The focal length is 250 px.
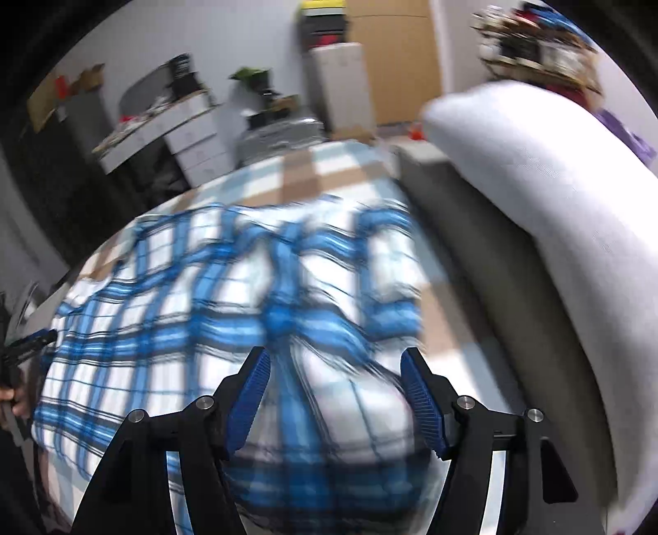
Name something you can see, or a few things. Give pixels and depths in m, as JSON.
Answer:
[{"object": "white padded headboard", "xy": [535, 185], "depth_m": 0.089}, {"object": "grey ledge", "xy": [494, 280], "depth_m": 0.148}]

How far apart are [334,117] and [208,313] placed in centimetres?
151.6

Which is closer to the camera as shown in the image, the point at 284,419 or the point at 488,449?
the point at 488,449

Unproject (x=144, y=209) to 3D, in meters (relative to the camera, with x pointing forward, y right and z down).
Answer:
(1.540, -1.525, -0.600)

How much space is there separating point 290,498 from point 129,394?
0.166 m

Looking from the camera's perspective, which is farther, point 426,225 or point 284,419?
point 426,225

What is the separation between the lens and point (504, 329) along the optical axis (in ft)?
0.460

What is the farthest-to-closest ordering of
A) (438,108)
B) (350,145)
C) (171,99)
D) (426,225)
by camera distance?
(171,99) > (350,145) > (426,225) > (438,108)

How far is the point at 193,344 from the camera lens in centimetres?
16.3

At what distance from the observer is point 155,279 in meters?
0.242

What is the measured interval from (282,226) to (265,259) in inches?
2.16

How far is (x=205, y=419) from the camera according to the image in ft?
0.209

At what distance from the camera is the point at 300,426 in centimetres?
11.7

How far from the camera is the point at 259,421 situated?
122 mm

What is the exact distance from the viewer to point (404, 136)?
5.032 ft

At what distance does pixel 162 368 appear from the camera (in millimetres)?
158

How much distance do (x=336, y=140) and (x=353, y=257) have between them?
1282 millimetres

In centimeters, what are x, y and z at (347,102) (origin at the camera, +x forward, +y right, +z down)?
(123.1, 7.4, -108.4)
